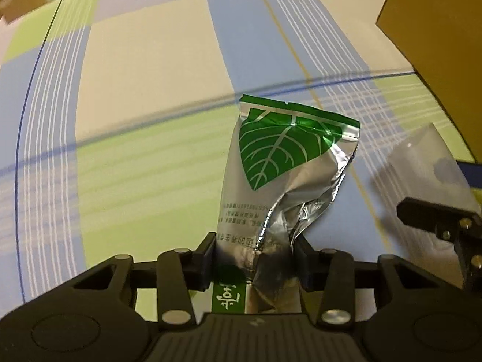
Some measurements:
> Pulling the cardboard box seen at (474, 75) toward the side edge of the photo it's closest to: left or right?
right
> After turning this image 90 degrees to the left, is the cardboard box seen at (474, 75) in the bottom or top half?
top
